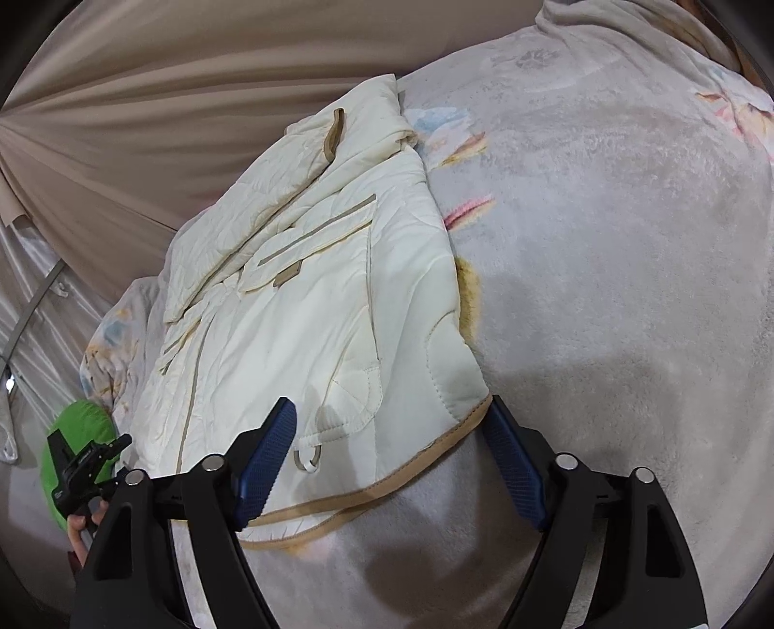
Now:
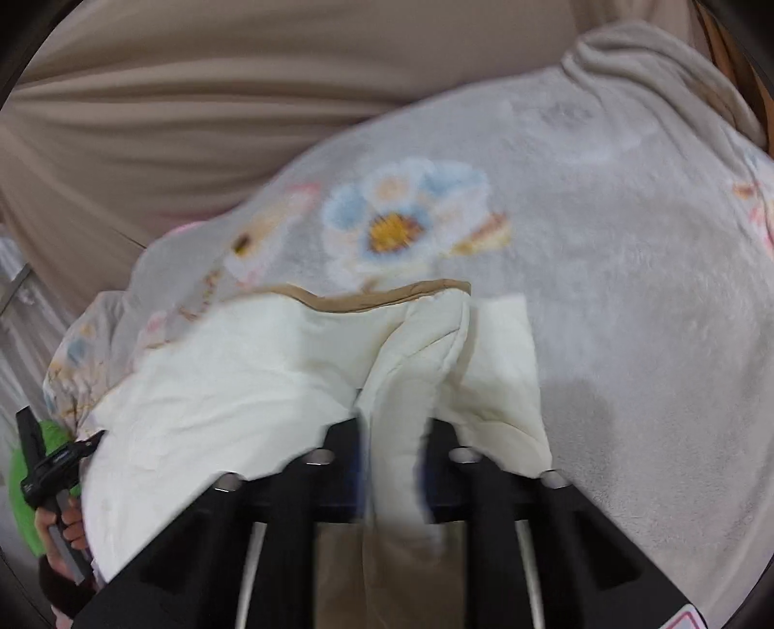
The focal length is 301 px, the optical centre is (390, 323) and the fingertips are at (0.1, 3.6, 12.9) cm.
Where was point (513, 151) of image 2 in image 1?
[490, 91]
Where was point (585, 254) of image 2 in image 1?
[548, 145]
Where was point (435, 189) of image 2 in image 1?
[427, 128]
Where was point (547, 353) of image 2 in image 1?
[517, 208]
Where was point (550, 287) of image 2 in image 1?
[518, 168]
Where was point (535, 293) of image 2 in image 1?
[505, 174]
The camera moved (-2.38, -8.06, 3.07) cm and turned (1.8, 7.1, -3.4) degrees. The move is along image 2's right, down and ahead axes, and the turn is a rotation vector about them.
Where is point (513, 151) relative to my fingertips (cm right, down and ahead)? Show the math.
Same point in image 1: (490, 91)
Lens distortion: too large to triangulate
Estimated depth ≈ 24.0 cm
Right of the camera ≈ 12.1 cm
Down from the camera ≈ -16.8 cm
From the fingertips = (right, down, depth) − fingertips = (12.1, -16.8, 24.0) − (0.1, 3.6, 12.9) = (12.0, -20.4, 11.1) cm
Between the fingers? no
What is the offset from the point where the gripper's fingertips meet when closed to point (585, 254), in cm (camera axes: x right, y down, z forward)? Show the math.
Same point in image 1: (548, 145)
Lens distortion: too large to triangulate
Estimated depth ≈ 16.9 cm
Right of the camera ≈ 13.3 cm
Down from the camera ≈ -4.7 cm
From the fingertips = (right, down, depth) − fingertips = (13.3, -4.7, 16.9) − (0.1, 3.6, 12.9) = (13.2, -8.3, 4.0) cm
Between the fingers? no
